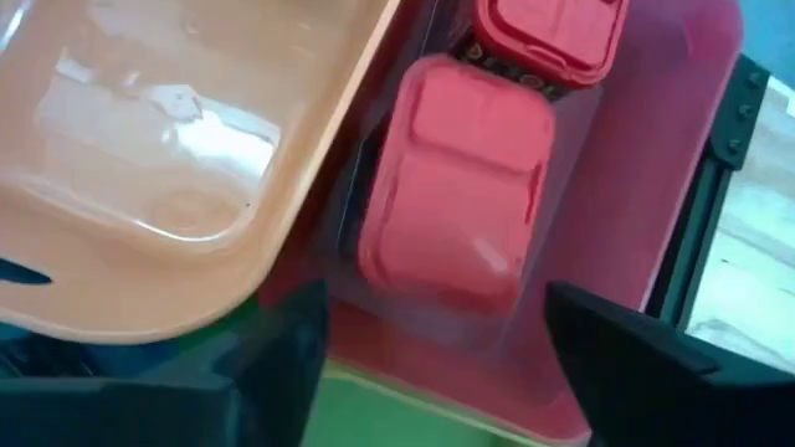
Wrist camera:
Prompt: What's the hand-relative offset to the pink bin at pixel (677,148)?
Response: Right: 10.2 cm, up: 2.8 cm and forward: 6.9 cm

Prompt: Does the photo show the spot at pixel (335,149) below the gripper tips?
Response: No

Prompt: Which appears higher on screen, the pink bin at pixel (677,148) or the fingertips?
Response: The pink bin at pixel (677,148)

